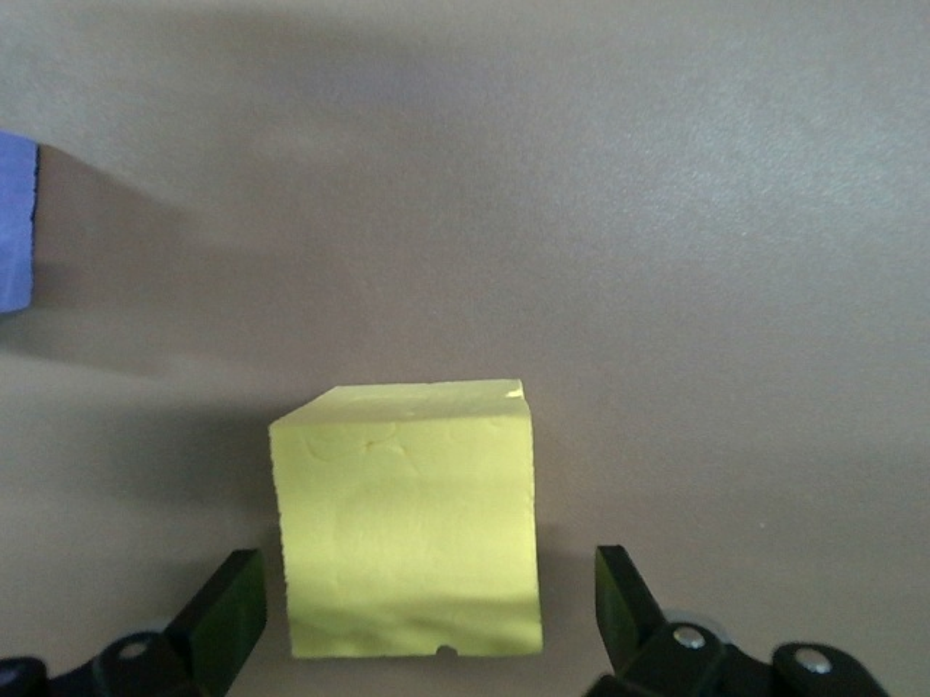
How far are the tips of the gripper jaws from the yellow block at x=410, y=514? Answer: 45 mm
